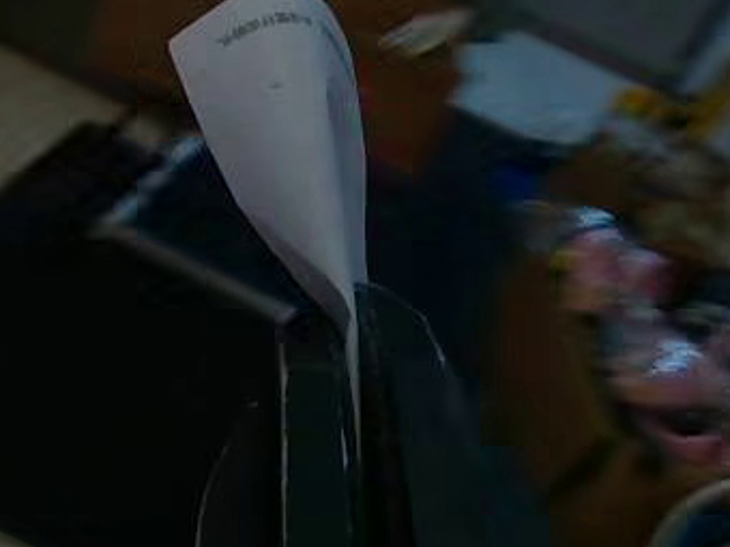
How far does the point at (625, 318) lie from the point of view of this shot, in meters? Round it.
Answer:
1.21 meters.
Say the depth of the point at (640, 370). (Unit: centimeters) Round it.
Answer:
112 centimeters.
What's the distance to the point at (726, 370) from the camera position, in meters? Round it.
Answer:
1.14 meters.
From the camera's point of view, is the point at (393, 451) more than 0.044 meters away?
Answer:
Yes.
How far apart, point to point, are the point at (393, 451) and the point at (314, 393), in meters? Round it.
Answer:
0.01 meters.
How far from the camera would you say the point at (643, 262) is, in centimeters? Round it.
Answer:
130 centimeters.
